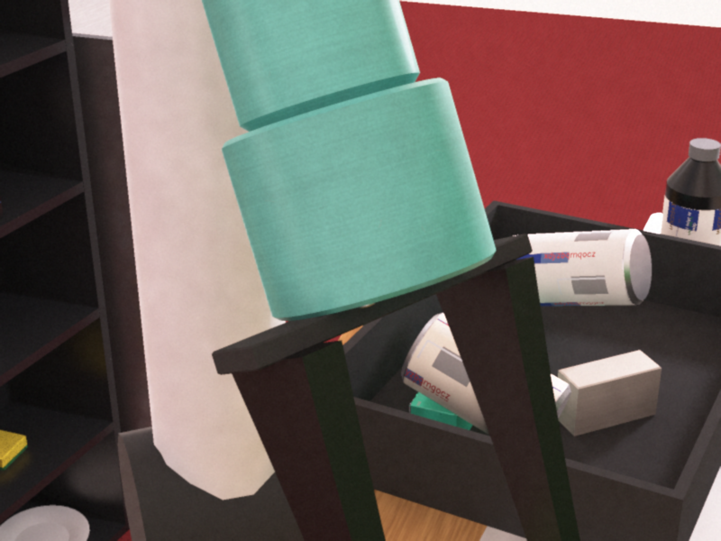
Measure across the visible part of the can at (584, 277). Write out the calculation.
True size ≈ 6.4 cm
Edges: (582, 231), (586, 304)
Size in pixels = √((586 - 582)² + (304 - 231)²) = 73 px
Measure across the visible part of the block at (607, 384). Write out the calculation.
True size ≈ 5.6 cm
Edges: (601, 360), (617, 424)
Size in pixels = √((617 - 601)² + (424 - 360)²) = 66 px
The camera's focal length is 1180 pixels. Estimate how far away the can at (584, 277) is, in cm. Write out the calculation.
Depth = focal length × true size / size in pixels = 1180 × 6.4 / 73 = 103.5 cm
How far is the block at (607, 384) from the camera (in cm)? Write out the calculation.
Depth = focal length × true size / size in pixels = 1180 × 5.6 / 66 = 100.1 cm
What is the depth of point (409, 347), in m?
1.089
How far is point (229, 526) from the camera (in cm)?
67.4
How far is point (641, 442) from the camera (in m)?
0.977
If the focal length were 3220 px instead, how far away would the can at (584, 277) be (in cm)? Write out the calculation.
Depth = focal length × true size / size in pixels = 3220 × 6.4 / 73 = 282.3 cm
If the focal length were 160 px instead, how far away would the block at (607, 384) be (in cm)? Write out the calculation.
Depth = focal length × true size / size in pixels = 160 × 5.6 / 66 = 13.6 cm
